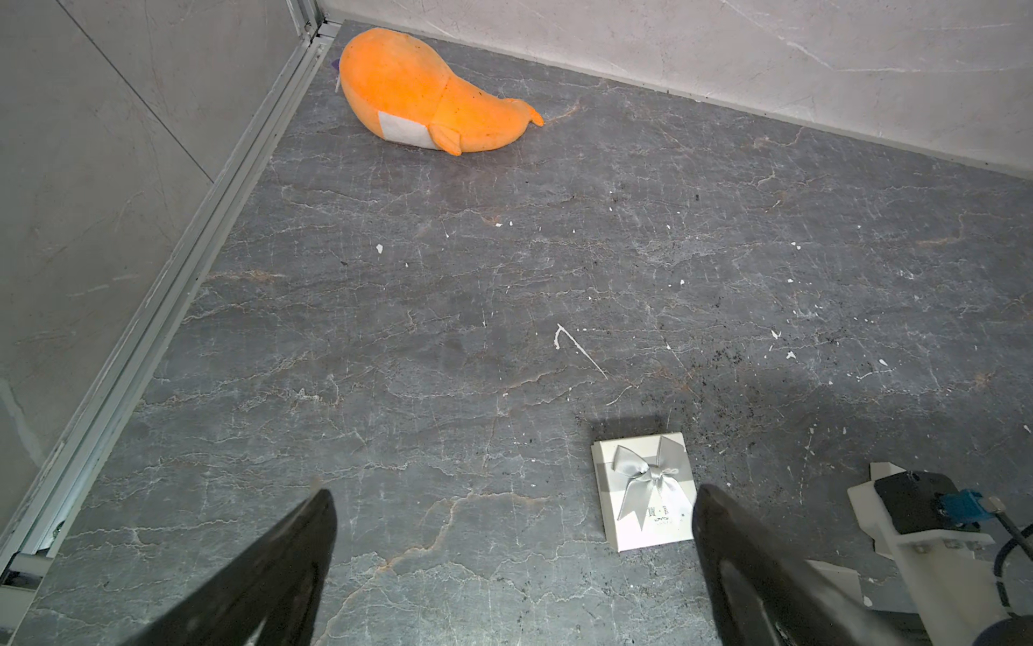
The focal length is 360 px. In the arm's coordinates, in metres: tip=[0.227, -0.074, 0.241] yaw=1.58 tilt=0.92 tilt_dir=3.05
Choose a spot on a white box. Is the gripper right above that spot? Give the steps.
White box: at (662, 530)
Spot straight below the gripper: (479, 498)
Error right in the image ~ 0.140 m
Error up in the image ~ -0.021 m
Image right, in the arm's axes = (cos(yaw), sin(yaw)) = (cos(1.58), sin(1.58)) = (-0.009, 1.000)
Image up, in the arm's axes = (-sin(yaw), cos(yaw)) = (-1.000, -0.009)
Move = error right * image right + error up * image up = 0.140 * (-0.009, 1.000) + (-0.021) * (-1.000, -0.009) = (0.020, 0.140) m
Goal = tip + move = (0.227, -0.074) + (0.020, 0.140) = (0.247, 0.066) m
Length of the move = sqrt(0.020**2 + 0.140**2) = 0.141 m
Lined up (within 0.02 m)? 0.141 >= 0.02, so no
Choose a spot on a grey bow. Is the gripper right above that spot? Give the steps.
Grey bow: at (651, 476)
Spot straight below the gripper: (479, 498)
Error right in the image ~ 0.134 m
Error up in the image ~ 0.015 m
Image right, in the arm's axes = (cos(yaw), sin(yaw)) = (cos(1.58), sin(1.58)) = (-0.009, 1.000)
Image up, in the arm's axes = (-sin(yaw), cos(yaw)) = (-1.000, -0.009)
Move = error right * image right + error up * image up = 0.134 * (-0.009, 1.000) + 0.015 * (-1.000, -0.009) = (-0.016, 0.134) m
Goal = tip + move = (0.227, -0.074) + (-0.016, 0.134) = (0.211, 0.060) m
Length of the move = sqrt((-0.016)**2 + 0.134**2) = 0.135 m
Lined up (within 0.02 m)? 0.135 >= 0.02, so no
